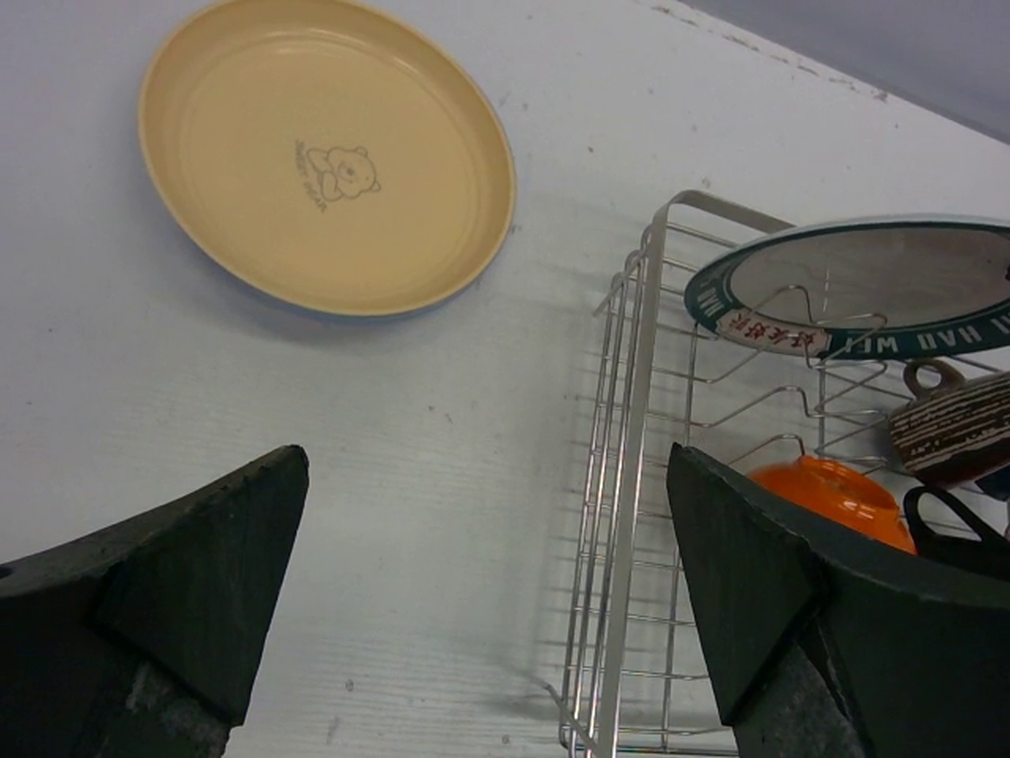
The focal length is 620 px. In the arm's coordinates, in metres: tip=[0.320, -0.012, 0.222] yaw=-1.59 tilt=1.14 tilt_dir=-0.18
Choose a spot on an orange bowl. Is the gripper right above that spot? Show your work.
Orange bowl: at (829, 488)
Where the gripper would land: (375, 524)
Offset right in the image ≈ 0.224 m
Offset up in the image ≈ 0.016 m
Image right, in the arm's axes = (cos(yaw), sin(yaw)) = (cos(-1.59), sin(-1.59)) = (-0.019, -1.000)
Image up, in the arm's axes = (-sin(yaw), cos(yaw)) = (1.000, -0.019)
Move = offset right × image right + offset up × image up = 0.224 × (-0.019, -1.000) + 0.016 × (1.000, -0.019) = (0.012, -0.224) m
Target = tip + move = (0.320, -0.012) + (0.012, -0.224) = (0.332, -0.236) m
Distance to move = √(0.012² + (-0.224)²) = 0.224 m
Lined up (within 0.02 m)? 0.224 ≥ 0.02, so no
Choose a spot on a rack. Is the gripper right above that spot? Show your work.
Rack: at (674, 382)
Where the gripper would land: (375, 524)
Offset right in the image ≈ 0.195 m
Offset up in the image ≈ 0.097 m
Image right, in the arm's axes = (cos(yaw), sin(yaw)) = (cos(-1.59), sin(-1.59)) = (-0.019, -1.000)
Image up, in the arm's axes = (-sin(yaw), cos(yaw)) = (1.000, -0.019)
Move = offset right × image right + offset up × image up = 0.195 × (-0.019, -1.000) + 0.097 × (1.000, -0.019) = (0.093, -0.197) m
Target = tip + move = (0.320, -0.012) + (0.093, -0.197) = (0.413, -0.209) m
Distance to move = √(0.093² + (-0.197)²) = 0.218 m
Lined up (within 0.02 m)? 0.218 ≥ 0.02, so no
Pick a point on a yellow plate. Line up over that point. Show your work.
Yellow plate: at (321, 149)
Where the gripper would land: (375, 524)
Offset right in the image ≈ -0.047 m
Offset up in the image ≈ 0.205 m
Image right, in the arm's axes = (cos(yaw), sin(yaw)) = (cos(-1.59), sin(-1.59)) = (-0.019, -1.000)
Image up, in the arm's axes = (-sin(yaw), cos(yaw)) = (1.000, -0.019)
Move = offset right × image right + offset up × image up = -0.047 × (-0.019, -1.000) + 0.205 × (1.000, -0.019) = (0.206, 0.043) m
Target = tip + move = (0.320, -0.012) + (0.206, 0.043) = (0.526, 0.031) m
Distance to move = √(0.206² + 0.043²) = 0.210 m
Lined up before the move (within 0.02 m)? 0.210 ≥ 0.02, so no
